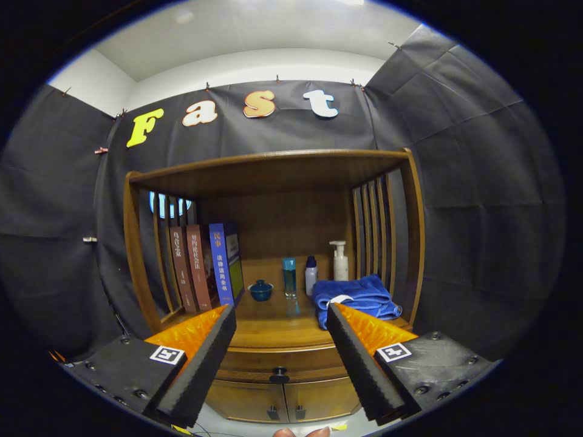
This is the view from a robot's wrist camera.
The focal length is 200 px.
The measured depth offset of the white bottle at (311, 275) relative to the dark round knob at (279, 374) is 10.6 in.
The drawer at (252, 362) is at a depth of 10.7 in.
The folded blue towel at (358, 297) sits 14.2 in from the camera.
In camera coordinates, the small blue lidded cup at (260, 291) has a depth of 19.8 in.
